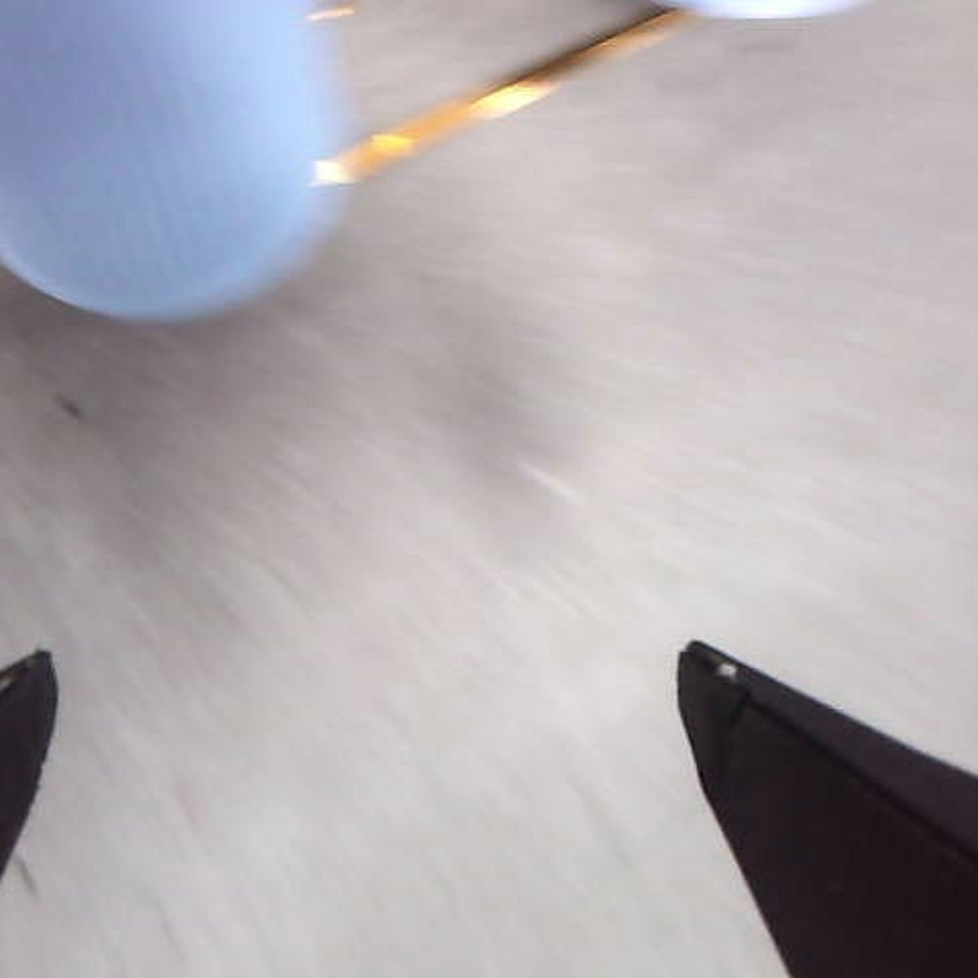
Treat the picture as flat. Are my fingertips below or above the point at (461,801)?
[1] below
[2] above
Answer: 2
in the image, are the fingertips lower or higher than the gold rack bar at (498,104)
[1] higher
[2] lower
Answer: 2
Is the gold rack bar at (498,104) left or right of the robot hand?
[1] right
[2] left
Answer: 1
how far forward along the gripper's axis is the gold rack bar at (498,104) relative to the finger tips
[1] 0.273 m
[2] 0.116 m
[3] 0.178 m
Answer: 3
